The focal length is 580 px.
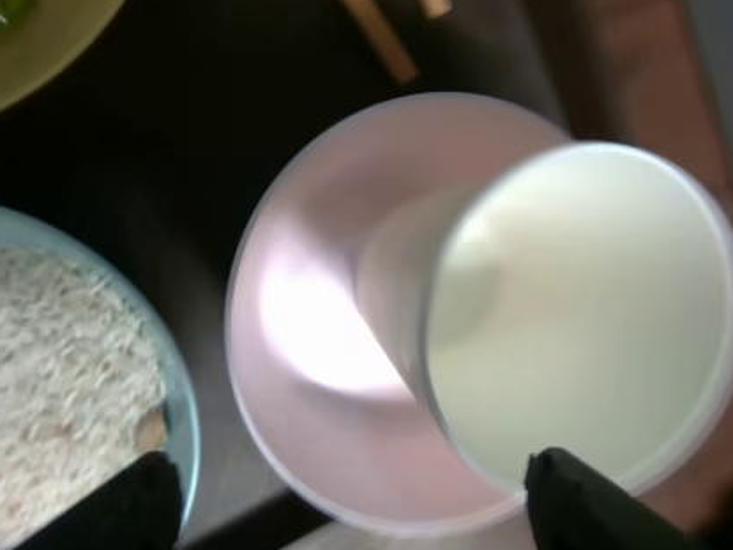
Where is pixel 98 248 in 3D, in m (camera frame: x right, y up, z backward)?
(-0.080, 0.008, -0.168)

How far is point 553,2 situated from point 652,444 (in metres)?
0.148

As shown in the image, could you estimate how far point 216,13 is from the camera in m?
0.170

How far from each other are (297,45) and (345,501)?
0.135m

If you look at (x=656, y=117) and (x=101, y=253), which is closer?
(x=101, y=253)

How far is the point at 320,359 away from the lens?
0.586 ft

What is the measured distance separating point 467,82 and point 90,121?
0.391 ft

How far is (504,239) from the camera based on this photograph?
18.5cm

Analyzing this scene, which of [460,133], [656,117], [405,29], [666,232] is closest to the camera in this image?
[666,232]

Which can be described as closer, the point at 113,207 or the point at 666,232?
the point at 666,232

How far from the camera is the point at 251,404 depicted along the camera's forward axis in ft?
0.465

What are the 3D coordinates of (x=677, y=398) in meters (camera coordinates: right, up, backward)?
(0.071, -0.028, -0.132)

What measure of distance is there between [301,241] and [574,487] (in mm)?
107

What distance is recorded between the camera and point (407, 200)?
0.571ft

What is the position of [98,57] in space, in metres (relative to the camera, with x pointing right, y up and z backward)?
(-0.078, 0.063, -0.163)

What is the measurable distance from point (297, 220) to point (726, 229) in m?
0.101

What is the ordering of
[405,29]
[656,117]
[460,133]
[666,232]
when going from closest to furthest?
1. [666,232]
2. [460,133]
3. [405,29]
4. [656,117]

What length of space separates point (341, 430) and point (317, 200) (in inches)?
2.67

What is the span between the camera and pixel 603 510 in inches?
2.63

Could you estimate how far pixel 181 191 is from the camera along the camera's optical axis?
173mm

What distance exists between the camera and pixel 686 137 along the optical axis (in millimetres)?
223

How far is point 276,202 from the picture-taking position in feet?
0.466

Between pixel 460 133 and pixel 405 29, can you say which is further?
pixel 405 29
